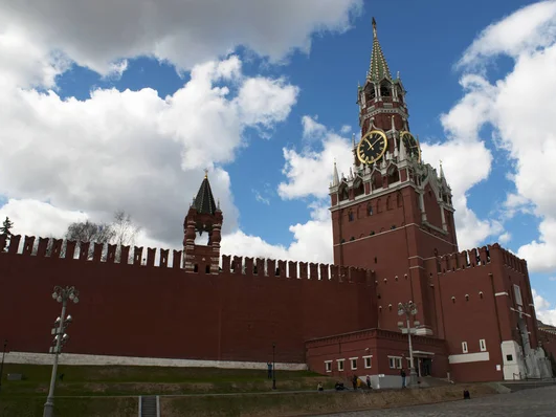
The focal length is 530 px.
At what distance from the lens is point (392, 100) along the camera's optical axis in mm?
62257

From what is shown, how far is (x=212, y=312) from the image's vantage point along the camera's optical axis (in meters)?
42.0

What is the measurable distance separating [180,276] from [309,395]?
1690cm

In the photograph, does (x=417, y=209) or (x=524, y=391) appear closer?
(x=524, y=391)

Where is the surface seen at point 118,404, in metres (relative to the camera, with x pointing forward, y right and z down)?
(25.18, -7.55, 9.31)

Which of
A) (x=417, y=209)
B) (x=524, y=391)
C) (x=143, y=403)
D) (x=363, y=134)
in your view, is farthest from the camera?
(x=363, y=134)

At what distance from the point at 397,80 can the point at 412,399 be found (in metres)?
42.9

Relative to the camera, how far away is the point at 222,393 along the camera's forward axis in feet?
101

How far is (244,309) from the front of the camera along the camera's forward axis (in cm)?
4349

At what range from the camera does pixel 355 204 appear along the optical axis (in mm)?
56962

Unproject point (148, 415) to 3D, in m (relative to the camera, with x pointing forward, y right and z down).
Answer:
(25.12, -6.14, 9.79)

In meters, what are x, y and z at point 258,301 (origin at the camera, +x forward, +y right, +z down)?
(44.37, -1.66, 7.74)

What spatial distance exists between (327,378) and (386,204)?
2223 centimetres

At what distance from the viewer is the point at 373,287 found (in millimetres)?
52152

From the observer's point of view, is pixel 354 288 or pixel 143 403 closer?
pixel 143 403

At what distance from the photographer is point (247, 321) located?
142 feet

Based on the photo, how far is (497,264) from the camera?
4596cm

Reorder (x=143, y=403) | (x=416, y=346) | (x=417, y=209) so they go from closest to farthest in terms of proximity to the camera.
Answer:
(x=143, y=403)
(x=416, y=346)
(x=417, y=209)

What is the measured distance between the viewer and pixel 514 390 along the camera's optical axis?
35733mm

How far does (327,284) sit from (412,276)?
8.17 meters

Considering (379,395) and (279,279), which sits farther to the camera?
(279,279)

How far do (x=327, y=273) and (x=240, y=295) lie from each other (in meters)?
9.43

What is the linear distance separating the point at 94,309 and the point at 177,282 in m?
6.52
